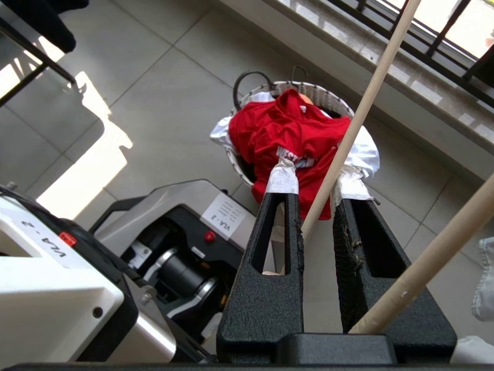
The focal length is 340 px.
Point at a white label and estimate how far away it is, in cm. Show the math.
Pixel: (224, 215)
Opposite edges: (210, 204), (238, 226)
Size in pixels = sqrt((238 - 210)**2 + (226 - 204)**2) = 36 px
Physical size ~ 9.9 cm
Depth = focal length * physical size / size in pixels = 340 * 9.9 / 36 = 93.5 cm
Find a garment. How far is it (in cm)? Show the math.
Pixel: (276, 132)
Opposite edges: (255, 197), (301, 98)
Size in pixels = sqrt((301 - 255)**2 + (197 - 98)**2) = 109 px
Physical size ~ 29.4 cm
Depth = focal length * physical size / size in pixels = 340 * 29.4 / 109 = 91.7 cm
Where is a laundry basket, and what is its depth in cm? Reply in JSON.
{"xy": [327, 101], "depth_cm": 95.0}
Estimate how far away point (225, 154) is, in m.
1.230
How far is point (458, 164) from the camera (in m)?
1.144
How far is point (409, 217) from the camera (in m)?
1.175
